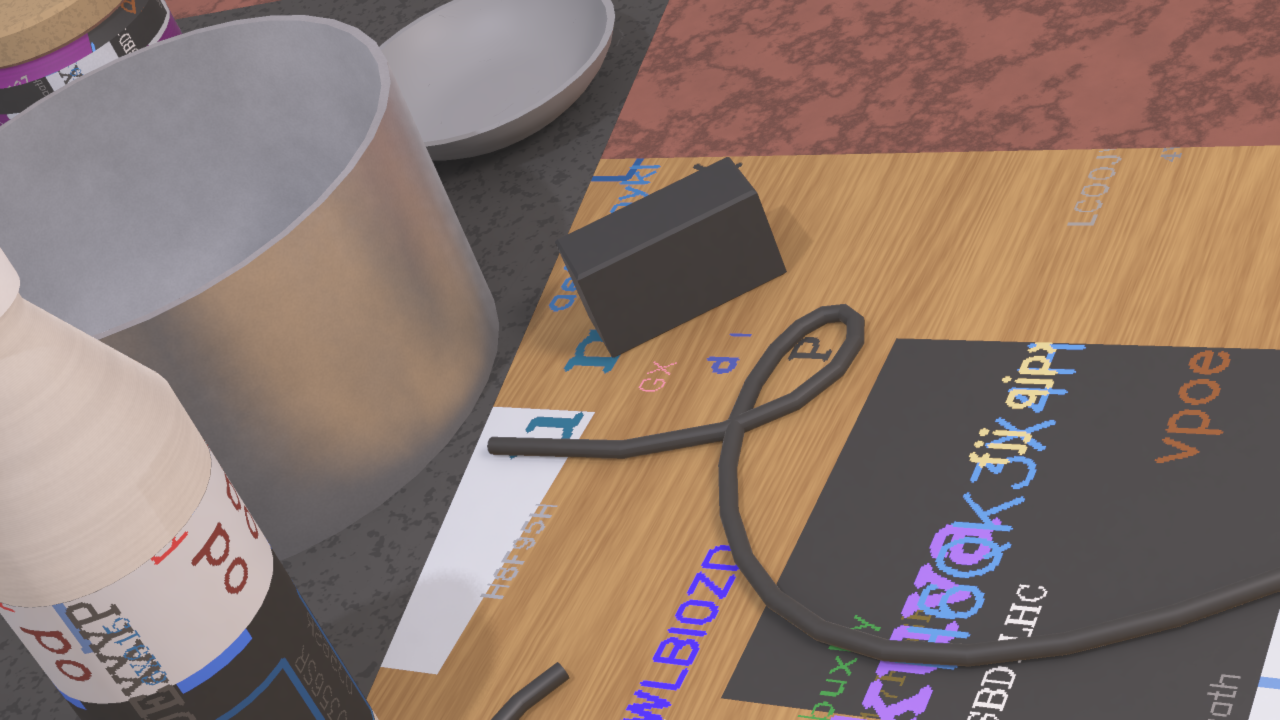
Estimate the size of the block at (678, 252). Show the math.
Real span ≈ 6.2 cm
Endpoints: (581, 300), (764, 211)
Apparent span = √((764 - 581)² + (300 - 211)²) = 203 px
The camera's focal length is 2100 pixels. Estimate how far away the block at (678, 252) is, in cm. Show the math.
Distance from the camera = focal length · real span / apparent span = 2100 · 6.2 / 203 = 64.1 cm
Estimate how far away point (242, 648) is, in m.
0.486
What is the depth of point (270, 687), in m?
0.494
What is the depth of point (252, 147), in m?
0.727
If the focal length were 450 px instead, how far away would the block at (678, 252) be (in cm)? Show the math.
Distance from the camera = focal length · real span / apparent span = 450 · 6.2 / 203 = 13.7 cm
